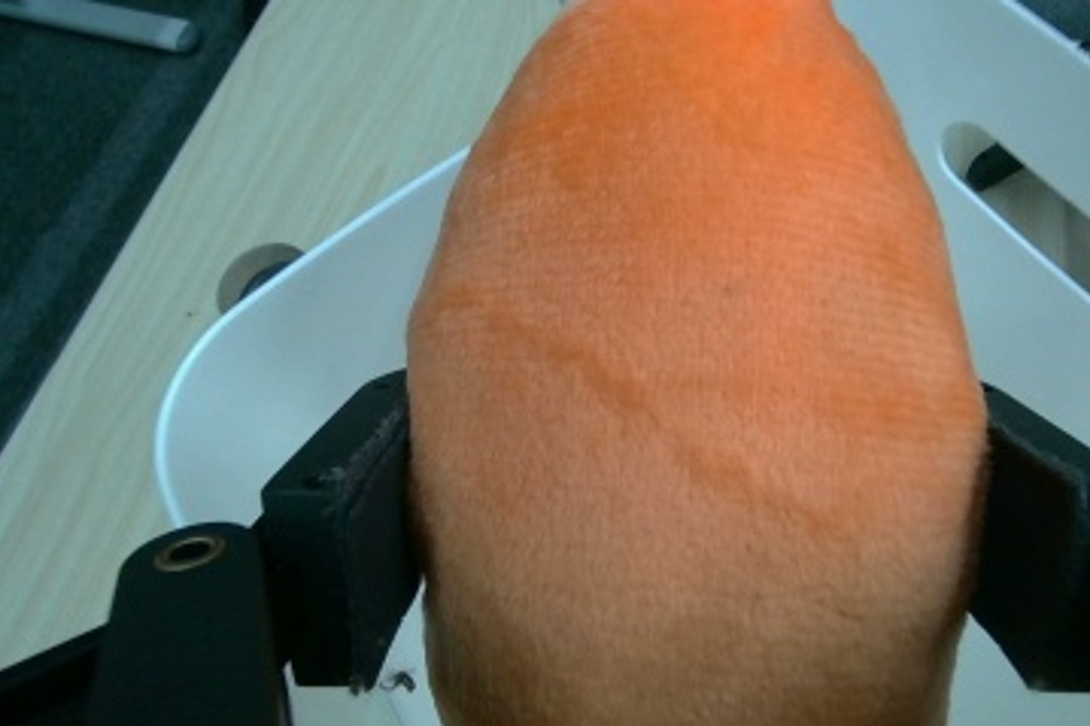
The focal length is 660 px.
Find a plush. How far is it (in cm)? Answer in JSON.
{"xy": [696, 387], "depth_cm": 6.5}
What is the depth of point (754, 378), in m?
0.065
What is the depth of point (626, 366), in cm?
6.6
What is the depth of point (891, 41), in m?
0.217
